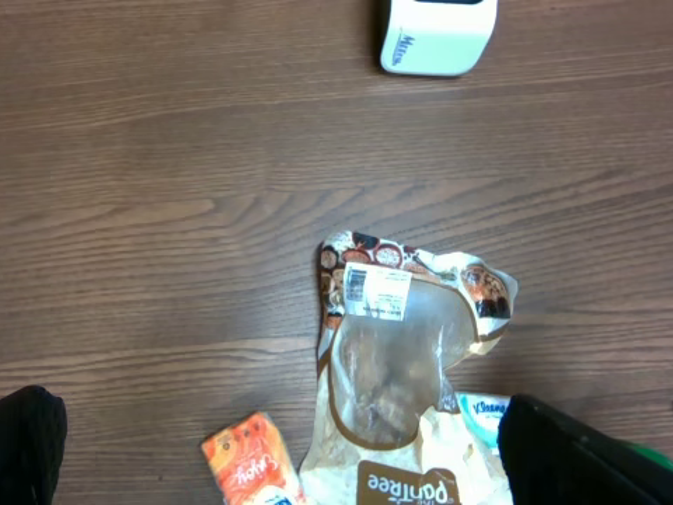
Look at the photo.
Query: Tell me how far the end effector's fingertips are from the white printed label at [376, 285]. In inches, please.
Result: 9.5 inches
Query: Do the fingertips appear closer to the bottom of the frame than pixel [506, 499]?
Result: no
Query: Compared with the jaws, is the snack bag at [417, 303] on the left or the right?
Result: right
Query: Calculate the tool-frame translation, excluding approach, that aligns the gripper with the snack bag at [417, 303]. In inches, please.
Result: right by 3.8 inches, then down by 3.8 inches
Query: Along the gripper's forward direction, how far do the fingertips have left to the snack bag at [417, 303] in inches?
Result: 7.6 inches
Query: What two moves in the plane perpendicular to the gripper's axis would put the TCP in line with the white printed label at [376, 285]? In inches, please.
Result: right by 2.8 inches, then down by 3.6 inches
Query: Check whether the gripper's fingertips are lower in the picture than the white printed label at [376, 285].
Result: yes
